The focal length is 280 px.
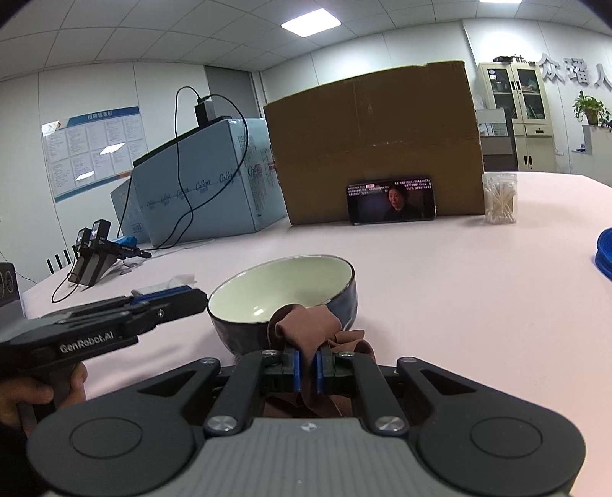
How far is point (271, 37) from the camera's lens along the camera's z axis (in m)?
2.776

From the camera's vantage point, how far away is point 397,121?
0.443 metres

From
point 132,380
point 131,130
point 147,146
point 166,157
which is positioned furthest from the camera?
point 147,146

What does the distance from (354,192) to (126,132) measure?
3029 millimetres

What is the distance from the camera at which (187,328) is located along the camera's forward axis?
29.6 centimetres

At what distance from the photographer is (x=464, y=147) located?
0.406m

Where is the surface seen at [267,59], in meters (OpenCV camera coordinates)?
(-0.608, -3.303, 3.509)

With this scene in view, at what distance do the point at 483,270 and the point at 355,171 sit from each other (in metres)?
0.335

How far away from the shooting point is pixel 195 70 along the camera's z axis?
298.2 cm

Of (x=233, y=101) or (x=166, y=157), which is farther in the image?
(x=233, y=101)

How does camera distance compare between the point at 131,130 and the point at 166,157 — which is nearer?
the point at 166,157

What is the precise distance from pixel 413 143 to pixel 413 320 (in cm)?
36.3

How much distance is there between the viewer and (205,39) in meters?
2.370

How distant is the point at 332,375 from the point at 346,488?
0.170ft

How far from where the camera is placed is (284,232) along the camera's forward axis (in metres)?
0.607

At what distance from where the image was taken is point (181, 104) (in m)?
2.896

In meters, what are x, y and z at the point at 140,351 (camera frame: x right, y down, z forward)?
(-0.182, 0.087, 0.266)

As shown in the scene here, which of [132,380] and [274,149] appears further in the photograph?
[274,149]

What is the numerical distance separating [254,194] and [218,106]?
3733 millimetres

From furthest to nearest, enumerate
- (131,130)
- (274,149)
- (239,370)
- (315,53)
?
(315,53) → (131,130) → (274,149) → (239,370)

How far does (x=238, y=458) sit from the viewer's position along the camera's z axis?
4.4 centimetres

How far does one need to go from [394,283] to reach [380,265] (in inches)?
2.09

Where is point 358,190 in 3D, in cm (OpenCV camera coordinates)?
(9.7, -15.3, 51.9)
